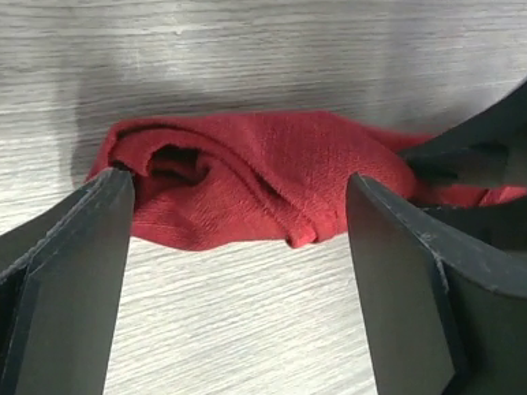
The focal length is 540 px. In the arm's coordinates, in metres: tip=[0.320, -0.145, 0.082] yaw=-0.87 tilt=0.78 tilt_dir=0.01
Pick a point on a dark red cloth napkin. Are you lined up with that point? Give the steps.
Dark red cloth napkin: pixel (251, 176)
Where the gripper would land if lowered straight down: (166, 136)
Error right in the image ~ 0.025 m
Error up in the image ~ -0.014 m
Image right, in the arm's axes = (cos(yaw), sin(yaw)) = (cos(-0.87), sin(-0.87)) = (0.645, -0.764)
Image up, in the arm's axes = (-sin(yaw), cos(yaw)) = (0.764, 0.645)
Move = error right * image right + error up * image up = 0.025 * (0.645, -0.764) + (-0.014) * (0.764, 0.645) = (0.005, -0.028) m
Goal = tip + move = (0.320, -0.145) + (0.005, -0.028) = (0.325, -0.173) m
Length of the move = sqrt(0.005**2 + (-0.028)**2) = 0.028 m
Lined up (within 0.02 m)? 0.028 >= 0.02, so no
